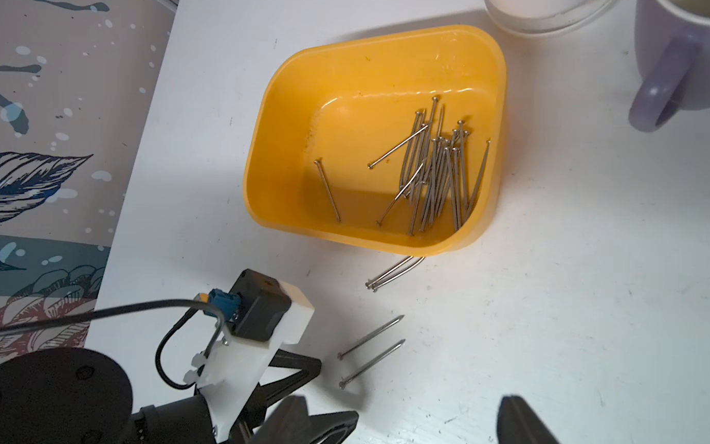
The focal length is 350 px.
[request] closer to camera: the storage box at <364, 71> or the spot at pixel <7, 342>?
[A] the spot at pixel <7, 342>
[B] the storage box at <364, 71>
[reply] B
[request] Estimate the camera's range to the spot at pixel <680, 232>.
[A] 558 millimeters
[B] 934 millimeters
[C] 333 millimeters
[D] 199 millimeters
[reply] D
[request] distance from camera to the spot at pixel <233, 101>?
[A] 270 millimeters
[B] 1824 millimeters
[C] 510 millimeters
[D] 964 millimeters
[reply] C
